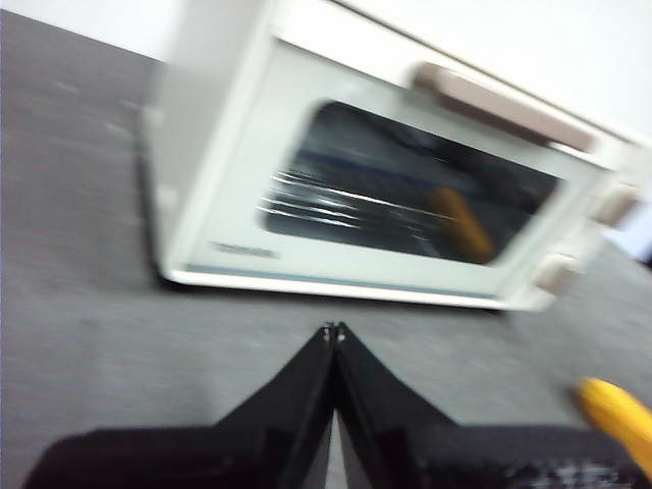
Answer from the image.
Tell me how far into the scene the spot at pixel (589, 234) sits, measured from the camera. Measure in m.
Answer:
approx. 0.41 metres
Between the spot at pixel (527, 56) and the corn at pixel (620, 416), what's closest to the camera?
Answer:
the corn at pixel (620, 416)
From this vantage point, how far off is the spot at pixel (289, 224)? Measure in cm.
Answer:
approx. 28 centimetres
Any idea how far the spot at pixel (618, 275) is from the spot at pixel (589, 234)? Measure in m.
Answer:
approx. 0.47 metres
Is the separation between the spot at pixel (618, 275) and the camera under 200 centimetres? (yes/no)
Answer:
yes
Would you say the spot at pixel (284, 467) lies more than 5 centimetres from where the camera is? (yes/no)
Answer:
yes
